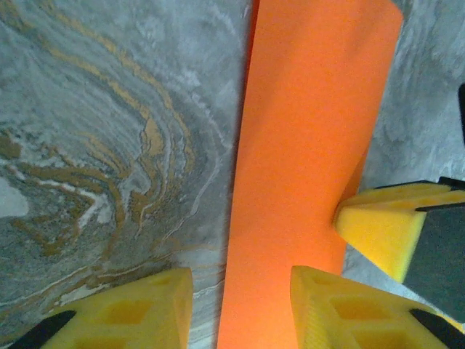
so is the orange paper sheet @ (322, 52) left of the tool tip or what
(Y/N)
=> N
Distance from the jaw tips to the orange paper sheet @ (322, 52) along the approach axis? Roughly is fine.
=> Approx. 6 centimeters
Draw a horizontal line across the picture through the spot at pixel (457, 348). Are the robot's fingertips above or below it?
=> Above
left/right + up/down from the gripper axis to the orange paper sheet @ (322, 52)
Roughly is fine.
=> Right 3 centimeters / up 7 centimeters
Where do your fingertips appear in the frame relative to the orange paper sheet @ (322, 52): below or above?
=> Below
